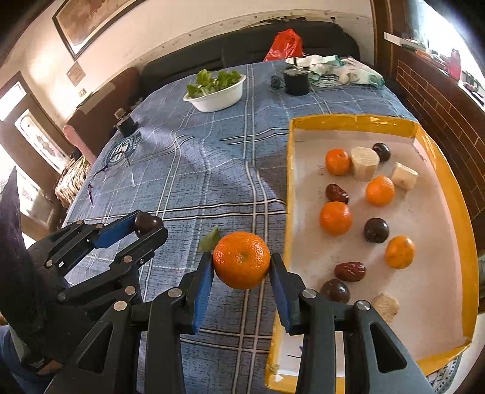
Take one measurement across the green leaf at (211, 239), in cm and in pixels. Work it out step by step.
Physical size ≈ 3.5 cm
Edges: (199, 252), (219, 232)
Apparent size = √((219 − 199)² + (252 − 232)²) = 28 px
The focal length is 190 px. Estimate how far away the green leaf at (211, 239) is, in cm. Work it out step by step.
Depth = focal length × physical size / apparent size = 190 × 3.5 / 28 = 23.8 cm
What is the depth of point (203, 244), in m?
0.225
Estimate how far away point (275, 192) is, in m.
0.218
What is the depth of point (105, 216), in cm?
31.5
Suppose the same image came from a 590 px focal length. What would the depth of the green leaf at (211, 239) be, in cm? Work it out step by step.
Depth = focal length × physical size / apparent size = 590 × 3.5 / 28 = 73.8 cm
